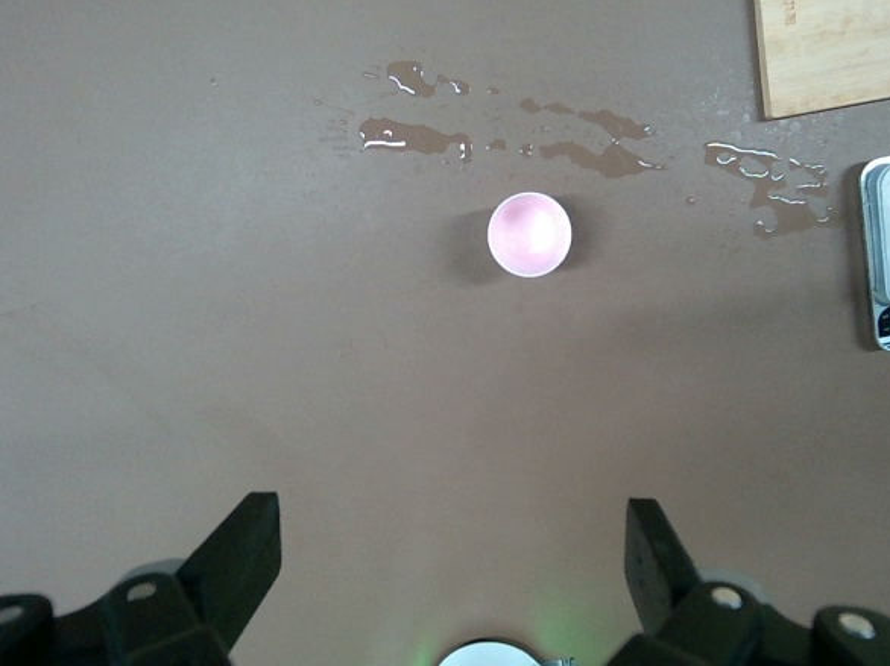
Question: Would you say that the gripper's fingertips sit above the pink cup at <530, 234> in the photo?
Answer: No

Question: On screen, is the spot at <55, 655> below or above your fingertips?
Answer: Below

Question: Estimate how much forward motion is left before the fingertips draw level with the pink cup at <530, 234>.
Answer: 41.9 centimeters

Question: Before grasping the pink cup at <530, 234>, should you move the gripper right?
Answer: Yes

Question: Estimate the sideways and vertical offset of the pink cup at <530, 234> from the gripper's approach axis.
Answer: Right by 4.8 centimeters, up by 9.8 centimeters

